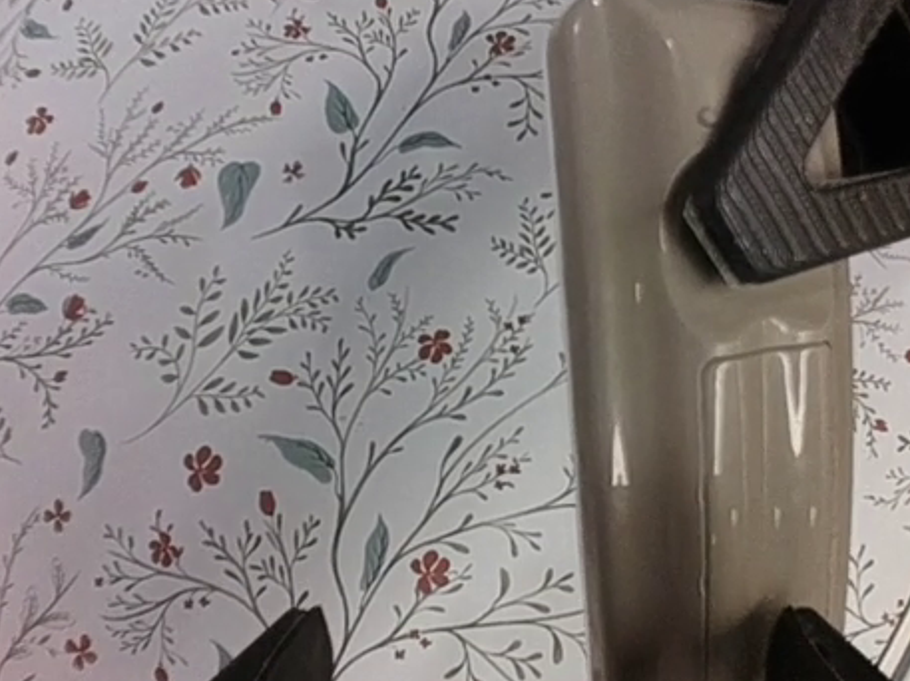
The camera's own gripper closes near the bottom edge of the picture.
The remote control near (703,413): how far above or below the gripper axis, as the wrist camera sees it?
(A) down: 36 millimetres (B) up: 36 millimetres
(B)
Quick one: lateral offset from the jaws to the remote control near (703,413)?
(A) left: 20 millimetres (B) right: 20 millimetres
(B)
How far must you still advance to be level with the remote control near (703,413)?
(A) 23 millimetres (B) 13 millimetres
(B)
